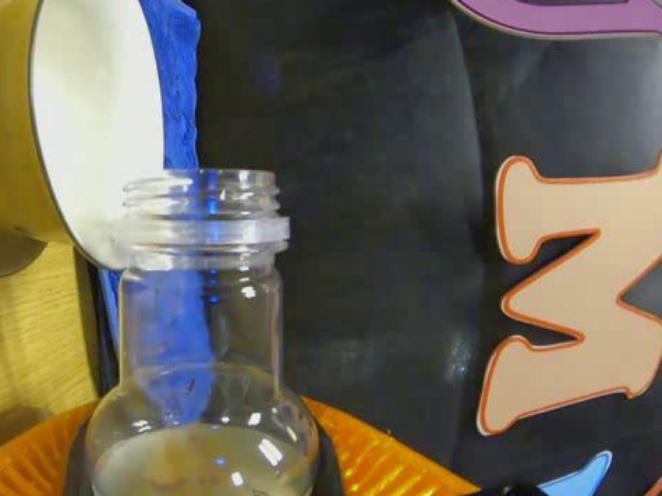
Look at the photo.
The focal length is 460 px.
**Tell me how far into the scene the spot at pixel (57, 459) sits, measured from the camera. Use centimetres. Leave out the unit.**
8.9

**If I'm looking through this camera, how far away is the spot at pixel (138, 270) (centimetres)? Leave out the unit.**
8.9

**How far from the camera would you say the spot at pixel (402, 14) is (centimetres)? Leave out the unit.**
45.3

**Estimate, in the real 3D scene, the distance from the spot at pixel (512, 145) to the spot at pixel (489, 357). Use centimetres. Leave out the unit.**
26.9

**Where along the depth axis is the spot at pixel (264, 240), counting from the camera (centimetres)? Leave out the unit.**
9.5

**Distance of the spot at pixel (264, 240) relative to the spot at pixel (57, 459) (centimetres)? Leave out the unit.**
8.6

**Depth to the spot at pixel (336, 385), please. Use centimetres. Leave out the unit.**
49.2

